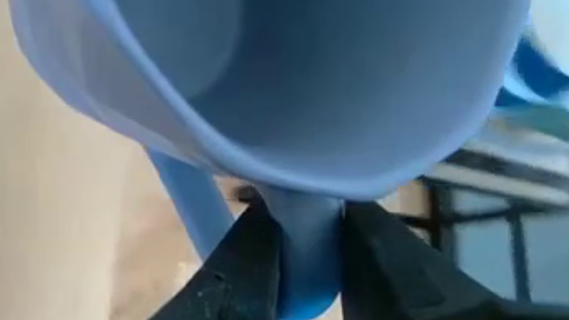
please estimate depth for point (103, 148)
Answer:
37.7 cm
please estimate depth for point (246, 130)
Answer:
13.7 cm
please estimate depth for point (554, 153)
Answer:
38.0 cm
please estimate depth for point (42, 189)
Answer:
34.8 cm
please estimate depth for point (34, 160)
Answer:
34.9 cm
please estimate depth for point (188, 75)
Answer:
16.1 cm
